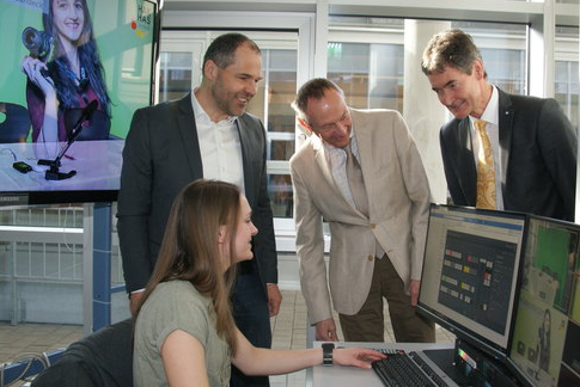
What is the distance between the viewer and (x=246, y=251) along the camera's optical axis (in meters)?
1.43

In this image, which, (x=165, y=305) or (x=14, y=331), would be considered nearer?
(x=165, y=305)

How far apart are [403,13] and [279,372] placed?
2166 mm

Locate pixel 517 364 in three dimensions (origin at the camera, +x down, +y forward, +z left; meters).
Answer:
(0.37, 1.21, -0.49)

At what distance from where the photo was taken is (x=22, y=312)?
2.98 metres

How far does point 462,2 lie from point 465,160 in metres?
1.25

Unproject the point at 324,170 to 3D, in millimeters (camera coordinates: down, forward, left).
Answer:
(-88, 2155, -132)

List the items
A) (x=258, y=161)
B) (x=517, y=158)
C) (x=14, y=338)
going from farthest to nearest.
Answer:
1. (x=14, y=338)
2. (x=258, y=161)
3. (x=517, y=158)

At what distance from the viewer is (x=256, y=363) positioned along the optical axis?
1549mm

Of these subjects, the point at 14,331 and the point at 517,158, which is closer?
the point at 517,158

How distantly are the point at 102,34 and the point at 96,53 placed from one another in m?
0.09

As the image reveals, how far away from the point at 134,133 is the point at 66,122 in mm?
325

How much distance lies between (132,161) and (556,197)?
4.85 ft

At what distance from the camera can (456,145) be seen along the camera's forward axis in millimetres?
2119

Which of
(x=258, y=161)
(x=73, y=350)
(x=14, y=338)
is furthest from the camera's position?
(x=14, y=338)

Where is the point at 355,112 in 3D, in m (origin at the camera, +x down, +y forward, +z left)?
(-0.31, 2.18, -0.25)

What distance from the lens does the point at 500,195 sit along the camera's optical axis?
6.43ft

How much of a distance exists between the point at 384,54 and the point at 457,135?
3.65ft

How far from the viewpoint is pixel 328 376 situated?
4.90 feet

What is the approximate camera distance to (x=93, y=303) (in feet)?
8.25

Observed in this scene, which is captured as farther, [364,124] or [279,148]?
[279,148]

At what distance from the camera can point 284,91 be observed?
123 inches

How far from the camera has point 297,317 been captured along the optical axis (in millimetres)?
3167
